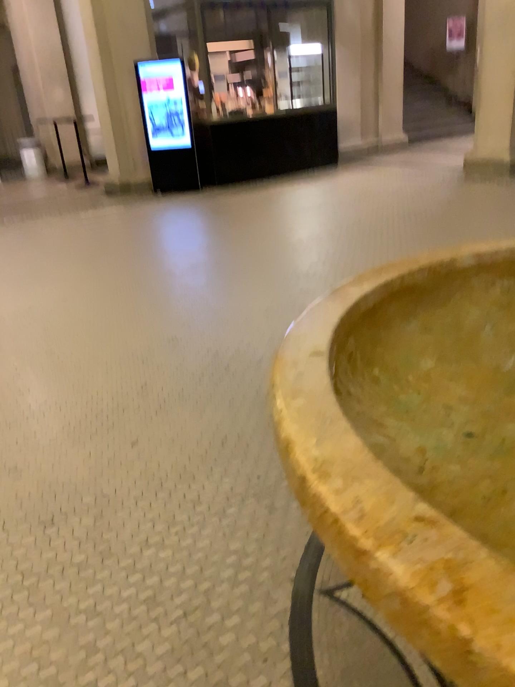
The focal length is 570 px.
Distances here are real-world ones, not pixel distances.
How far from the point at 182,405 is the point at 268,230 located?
2659mm

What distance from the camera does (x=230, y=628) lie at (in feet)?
5.11

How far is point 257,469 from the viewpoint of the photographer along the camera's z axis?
87.0 inches

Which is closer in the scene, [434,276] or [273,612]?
[273,612]

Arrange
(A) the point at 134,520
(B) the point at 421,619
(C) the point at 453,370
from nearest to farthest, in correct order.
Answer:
(B) the point at 421,619
(C) the point at 453,370
(A) the point at 134,520

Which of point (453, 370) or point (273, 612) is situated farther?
point (273, 612)

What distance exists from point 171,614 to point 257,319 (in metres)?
2.14

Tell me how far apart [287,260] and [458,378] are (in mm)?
3117

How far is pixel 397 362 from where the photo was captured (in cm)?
147

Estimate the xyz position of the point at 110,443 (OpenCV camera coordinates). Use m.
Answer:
(-0.63, 0.46, 2.46)

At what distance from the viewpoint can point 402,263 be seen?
71.4 inches

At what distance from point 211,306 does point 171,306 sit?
0.94ft

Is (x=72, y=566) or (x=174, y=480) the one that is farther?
(x=174, y=480)

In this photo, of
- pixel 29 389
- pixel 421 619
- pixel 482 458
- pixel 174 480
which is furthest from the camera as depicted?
pixel 29 389

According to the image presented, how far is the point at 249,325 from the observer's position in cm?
349

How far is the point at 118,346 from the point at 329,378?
7.49 ft

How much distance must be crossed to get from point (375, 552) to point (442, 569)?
0.28 feet

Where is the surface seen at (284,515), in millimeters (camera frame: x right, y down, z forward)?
(97, 623, 1978)

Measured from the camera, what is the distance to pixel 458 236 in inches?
176

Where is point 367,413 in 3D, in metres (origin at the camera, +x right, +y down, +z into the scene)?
(0.25, 0.17, 1.27)

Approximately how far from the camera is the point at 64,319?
12.7 ft

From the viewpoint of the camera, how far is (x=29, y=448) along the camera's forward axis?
2.48 m

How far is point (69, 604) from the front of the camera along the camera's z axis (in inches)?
66.5
